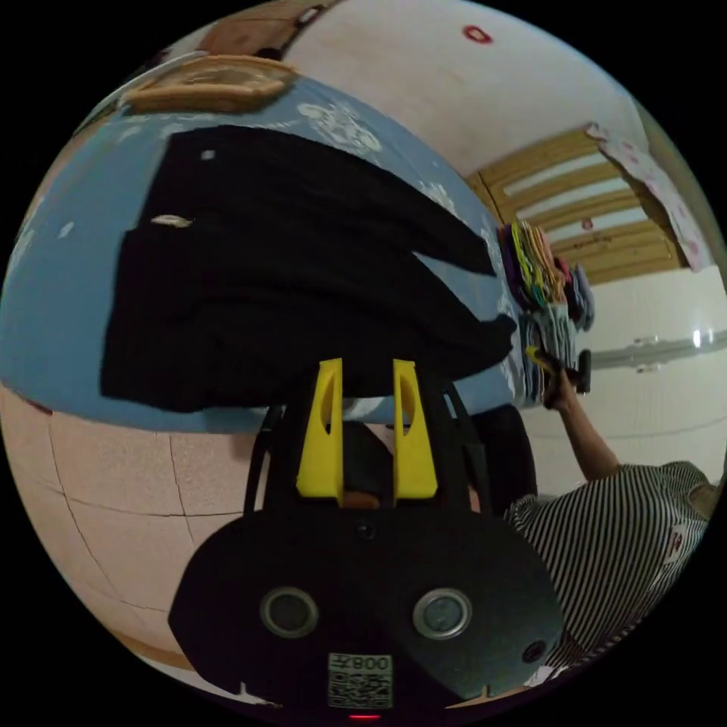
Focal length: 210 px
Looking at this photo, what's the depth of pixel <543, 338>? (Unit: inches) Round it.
approx. 32 inches
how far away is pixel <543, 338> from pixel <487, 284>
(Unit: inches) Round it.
approx. 17 inches
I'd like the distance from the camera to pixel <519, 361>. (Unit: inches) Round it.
approx. 34 inches
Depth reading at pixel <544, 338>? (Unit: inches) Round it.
approx. 32 inches
